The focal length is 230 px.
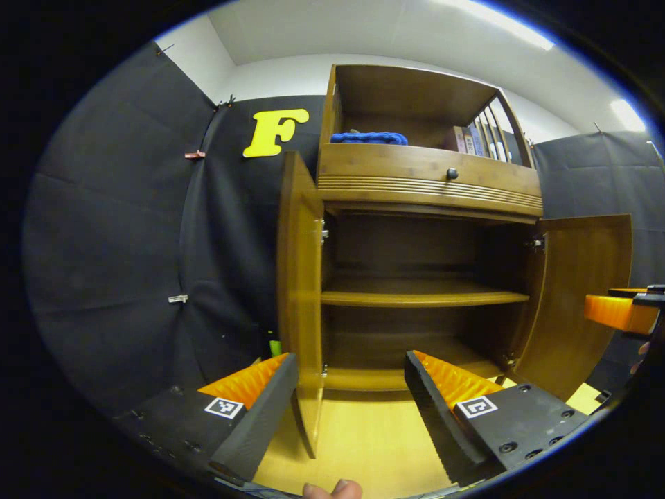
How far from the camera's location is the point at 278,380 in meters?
0.102

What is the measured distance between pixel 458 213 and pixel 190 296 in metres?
1.061

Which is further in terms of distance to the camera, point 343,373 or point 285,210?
point 343,373

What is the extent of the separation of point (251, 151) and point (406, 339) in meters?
1.141

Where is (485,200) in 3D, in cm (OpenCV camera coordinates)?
(33.6, -12.7, 39.7)

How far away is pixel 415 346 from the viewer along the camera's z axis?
0.706m

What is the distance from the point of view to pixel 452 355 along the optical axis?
0.589m

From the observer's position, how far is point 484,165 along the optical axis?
39.7 cm

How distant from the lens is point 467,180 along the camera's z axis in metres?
0.405

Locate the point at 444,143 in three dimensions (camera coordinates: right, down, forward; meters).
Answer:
(0.467, -0.521, 0.761)

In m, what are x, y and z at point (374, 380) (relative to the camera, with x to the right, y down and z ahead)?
(0.113, 0.432, 0.529)

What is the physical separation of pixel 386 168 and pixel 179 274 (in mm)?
917

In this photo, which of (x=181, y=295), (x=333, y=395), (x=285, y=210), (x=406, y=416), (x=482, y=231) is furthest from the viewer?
(x=181, y=295)

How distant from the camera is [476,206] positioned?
0.401 m

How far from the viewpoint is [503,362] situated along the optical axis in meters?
0.425

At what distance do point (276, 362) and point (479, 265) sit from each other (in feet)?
2.687

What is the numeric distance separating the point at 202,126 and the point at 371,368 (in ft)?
4.548

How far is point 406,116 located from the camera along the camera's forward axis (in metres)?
0.776

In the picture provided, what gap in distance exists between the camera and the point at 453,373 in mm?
93

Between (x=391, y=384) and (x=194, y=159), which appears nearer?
(x=391, y=384)

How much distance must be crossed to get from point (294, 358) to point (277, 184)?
2.910 feet

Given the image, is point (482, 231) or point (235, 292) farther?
point (235, 292)

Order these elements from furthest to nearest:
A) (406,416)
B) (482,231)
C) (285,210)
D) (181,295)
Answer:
1. (181,295)
2. (482,231)
3. (406,416)
4. (285,210)
